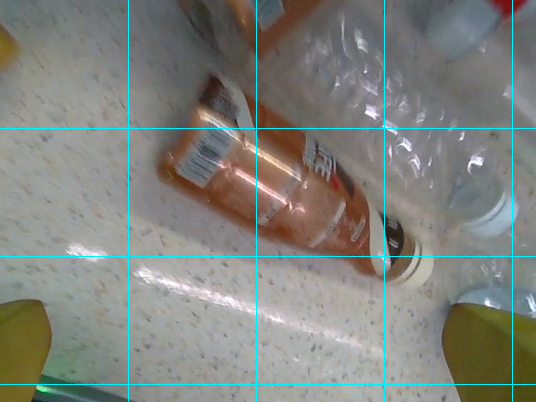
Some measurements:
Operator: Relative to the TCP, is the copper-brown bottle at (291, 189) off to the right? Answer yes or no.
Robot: Yes.
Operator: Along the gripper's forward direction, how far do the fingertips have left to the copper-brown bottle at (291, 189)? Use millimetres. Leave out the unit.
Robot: 90
